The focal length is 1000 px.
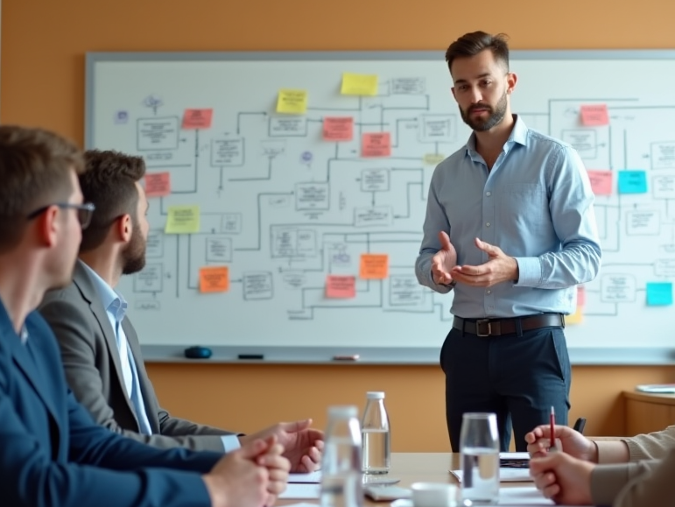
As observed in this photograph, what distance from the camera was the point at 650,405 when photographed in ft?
12.8

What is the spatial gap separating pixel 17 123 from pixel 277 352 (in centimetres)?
157

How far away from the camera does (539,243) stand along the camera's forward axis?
3127 millimetres

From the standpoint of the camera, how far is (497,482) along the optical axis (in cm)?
168

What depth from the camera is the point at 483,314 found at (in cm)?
306

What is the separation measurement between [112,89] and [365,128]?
1.15 m

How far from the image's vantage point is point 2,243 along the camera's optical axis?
63.3 inches

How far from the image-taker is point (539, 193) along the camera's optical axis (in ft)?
10.3

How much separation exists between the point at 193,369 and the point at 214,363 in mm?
105

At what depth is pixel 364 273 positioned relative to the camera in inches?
172

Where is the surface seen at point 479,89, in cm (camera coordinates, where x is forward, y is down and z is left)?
(316, -52, -45)

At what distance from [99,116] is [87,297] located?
253 centimetres

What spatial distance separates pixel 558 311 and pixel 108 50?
8.31 ft

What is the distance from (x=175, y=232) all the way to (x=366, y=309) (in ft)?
3.00

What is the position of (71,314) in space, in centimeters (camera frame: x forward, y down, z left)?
(205, 13, 54)

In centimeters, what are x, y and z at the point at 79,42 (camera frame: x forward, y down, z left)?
(460, -96, 117)

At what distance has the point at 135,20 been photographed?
4.58 m

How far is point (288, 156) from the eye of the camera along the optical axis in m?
4.44
